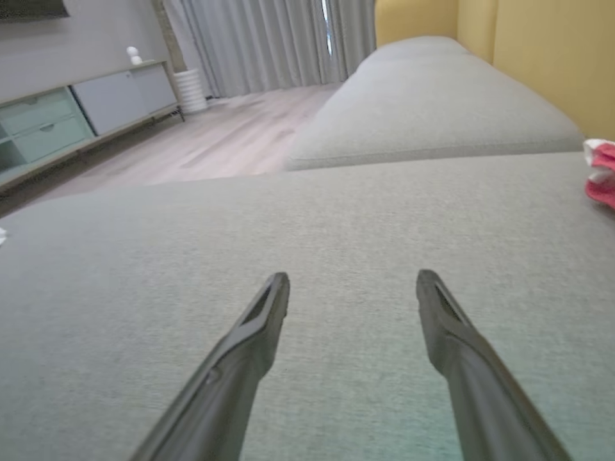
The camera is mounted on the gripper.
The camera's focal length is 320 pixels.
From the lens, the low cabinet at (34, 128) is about 192.0 cm away.
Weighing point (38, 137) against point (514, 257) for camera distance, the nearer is point (514, 257).
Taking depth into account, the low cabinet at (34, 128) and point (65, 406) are 230.4 cm apart.
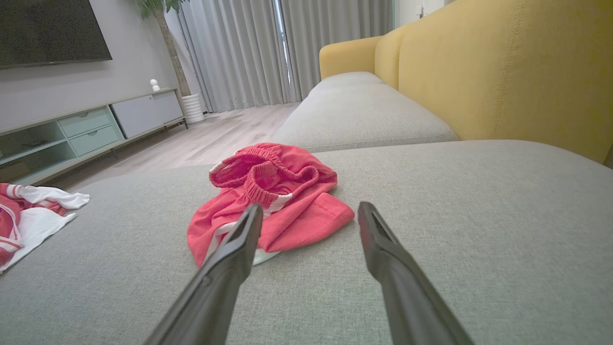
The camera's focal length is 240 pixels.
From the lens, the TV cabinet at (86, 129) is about 181.2 cm away.
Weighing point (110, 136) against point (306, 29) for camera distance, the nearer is point (110, 136).
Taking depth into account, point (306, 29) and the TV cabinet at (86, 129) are 286.3 cm apart.
